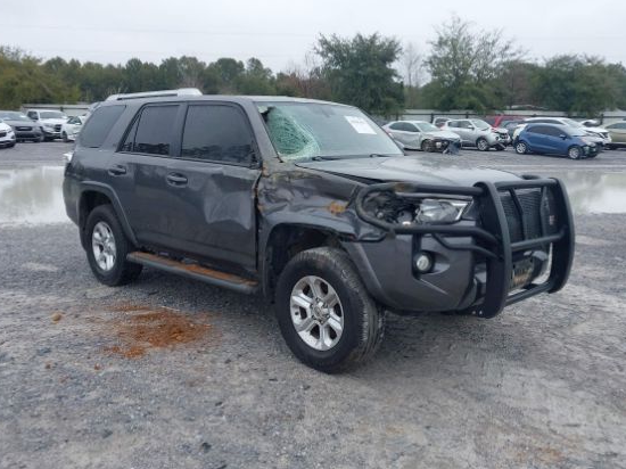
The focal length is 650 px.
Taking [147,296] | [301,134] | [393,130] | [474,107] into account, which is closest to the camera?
[301,134]

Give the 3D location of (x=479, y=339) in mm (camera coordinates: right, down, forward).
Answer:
(1336, 843, 5248)

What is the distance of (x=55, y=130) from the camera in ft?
116

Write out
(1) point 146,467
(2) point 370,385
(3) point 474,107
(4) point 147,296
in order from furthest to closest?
(3) point 474,107 > (4) point 147,296 > (2) point 370,385 > (1) point 146,467

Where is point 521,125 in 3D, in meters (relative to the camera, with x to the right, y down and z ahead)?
(10.27, -5.35, 32.21)

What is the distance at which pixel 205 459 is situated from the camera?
3.40 m

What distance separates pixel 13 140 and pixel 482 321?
86.6 ft

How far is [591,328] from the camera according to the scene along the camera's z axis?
551cm

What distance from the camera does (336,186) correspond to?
4.28 metres

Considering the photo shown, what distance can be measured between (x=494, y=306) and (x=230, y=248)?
2095 millimetres

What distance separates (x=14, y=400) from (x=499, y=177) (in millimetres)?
3471

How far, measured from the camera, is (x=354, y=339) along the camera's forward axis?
415 centimetres

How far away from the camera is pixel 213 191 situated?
17.0 ft

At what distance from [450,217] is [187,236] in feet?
7.82

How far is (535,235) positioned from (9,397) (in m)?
3.59

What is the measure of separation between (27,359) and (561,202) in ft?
13.0

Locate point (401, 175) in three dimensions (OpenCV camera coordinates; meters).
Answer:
(0.58, -0.38, 4.28)

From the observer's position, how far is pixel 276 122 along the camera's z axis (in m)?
5.20

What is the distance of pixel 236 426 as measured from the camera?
12.3 ft

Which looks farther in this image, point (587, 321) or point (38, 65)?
point (38, 65)

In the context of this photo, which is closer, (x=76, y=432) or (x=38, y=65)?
(x=76, y=432)

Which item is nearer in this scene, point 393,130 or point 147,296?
point 147,296

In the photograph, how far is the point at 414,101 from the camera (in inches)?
2504
